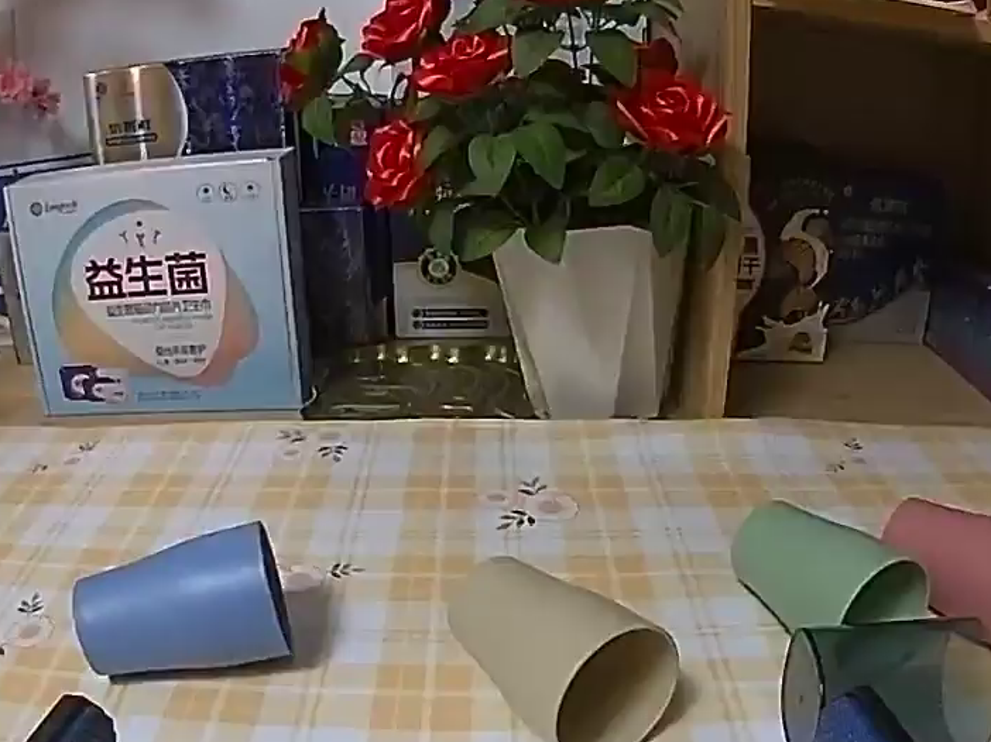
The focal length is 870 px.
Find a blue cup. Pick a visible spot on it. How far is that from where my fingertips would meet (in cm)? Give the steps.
Where the fingertips would meet: at (460, 675), depth ≈ 13.1 cm
Blue cup: at (203, 603), depth ≈ 40.7 cm
Ahead = object depth - fingertip depth = 40.7 - 13.1 = 27.6 cm
Right of the fingertips ≈ -12.5 cm
Down from the fingertips ≈ 4.1 cm
Straight-line distance = √(ahead² + right² + down²) = √(27.6² + (-12.5)² + 4.1²) = 30.6 cm
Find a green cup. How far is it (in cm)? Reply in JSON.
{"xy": [816, 570], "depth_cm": 41.7}
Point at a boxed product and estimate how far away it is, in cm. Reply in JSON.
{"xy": [157, 271], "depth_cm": 74.4}
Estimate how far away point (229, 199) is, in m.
0.72
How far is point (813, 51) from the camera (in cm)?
86.5
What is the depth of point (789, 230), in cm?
82.8
